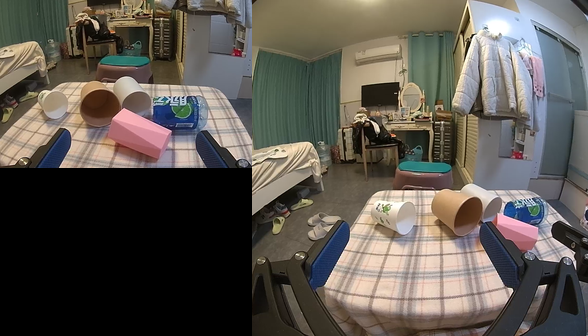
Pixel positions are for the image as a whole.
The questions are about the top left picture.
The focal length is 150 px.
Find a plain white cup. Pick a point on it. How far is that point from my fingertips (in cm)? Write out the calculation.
Where the fingertips would meet: pixel (135, 128), depth ≈ 12.9 cm
Plain white cup: pixel (132, 98), depth ≈ 32.0 cm
Forward = object depth − fingertip depth = 32.0 − 12.9 = 19.1 cm
Right of the fingertips ≈ -0.4 cm
Down from the fingertips ≈ -1.2 cm
Straight-line distance = √(forward² + right² + down²) = √(19.1² + (-0.4)² + (-1.2)²) = 19.1 cm
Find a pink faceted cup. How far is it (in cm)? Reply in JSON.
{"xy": [139, 135], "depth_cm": 22.7}
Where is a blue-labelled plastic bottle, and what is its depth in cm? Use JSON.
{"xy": [179, 111], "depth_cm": 26.9}
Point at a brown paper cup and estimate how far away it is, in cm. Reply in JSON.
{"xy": [99, 106], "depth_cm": 37.0}
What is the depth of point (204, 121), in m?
0.263
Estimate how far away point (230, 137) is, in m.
0.257
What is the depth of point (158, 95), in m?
0.433
